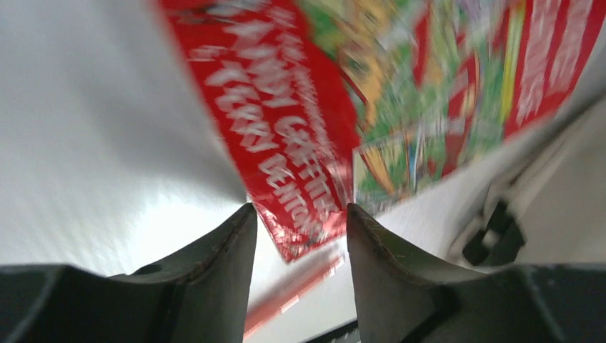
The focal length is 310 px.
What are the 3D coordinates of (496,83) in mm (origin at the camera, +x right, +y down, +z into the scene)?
(93, -43, 147)

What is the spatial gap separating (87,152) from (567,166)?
1.070ft

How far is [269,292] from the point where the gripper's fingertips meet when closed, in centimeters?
10.0

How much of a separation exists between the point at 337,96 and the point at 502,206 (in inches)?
9.44

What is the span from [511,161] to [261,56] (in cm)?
26.2

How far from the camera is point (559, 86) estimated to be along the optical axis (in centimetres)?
17.0

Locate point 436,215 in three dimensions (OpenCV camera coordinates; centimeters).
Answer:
(11.4, 3.7, 26.5)

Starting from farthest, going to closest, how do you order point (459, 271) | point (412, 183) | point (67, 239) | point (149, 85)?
1. point (412, 183)
2. point (67, 239)
3. point (149, 85)
4. point (459, 271)

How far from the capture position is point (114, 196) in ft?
0.391

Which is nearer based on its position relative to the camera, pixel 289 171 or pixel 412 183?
pixel 289 171

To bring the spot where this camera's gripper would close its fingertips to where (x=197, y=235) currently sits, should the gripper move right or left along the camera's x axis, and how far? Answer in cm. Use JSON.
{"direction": "left", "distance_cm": 5.2}

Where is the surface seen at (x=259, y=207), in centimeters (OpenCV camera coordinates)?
(-1.8, 1.4, 12.4)

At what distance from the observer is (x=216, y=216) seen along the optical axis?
0.151m

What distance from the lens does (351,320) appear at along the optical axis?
0.341 metres

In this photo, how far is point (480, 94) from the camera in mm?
147

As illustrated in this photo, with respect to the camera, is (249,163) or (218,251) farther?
(249,163)

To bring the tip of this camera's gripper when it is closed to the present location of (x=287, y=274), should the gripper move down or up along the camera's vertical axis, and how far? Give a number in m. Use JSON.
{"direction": "down", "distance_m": 0.053}

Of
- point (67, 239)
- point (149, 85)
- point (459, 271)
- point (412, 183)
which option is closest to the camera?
point (459, 271)

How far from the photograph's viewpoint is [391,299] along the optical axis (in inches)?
2.83

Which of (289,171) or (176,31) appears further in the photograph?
(289,171)

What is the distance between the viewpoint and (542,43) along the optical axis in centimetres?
14.4

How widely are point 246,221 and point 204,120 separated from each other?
0.042 m

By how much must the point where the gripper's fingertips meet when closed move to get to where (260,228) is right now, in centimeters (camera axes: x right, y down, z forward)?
(-2.3, 1.3, 2.0)

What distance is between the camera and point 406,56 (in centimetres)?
11.4

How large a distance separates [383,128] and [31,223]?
139 mm

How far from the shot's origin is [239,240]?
105 mm

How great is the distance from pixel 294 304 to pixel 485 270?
189mm
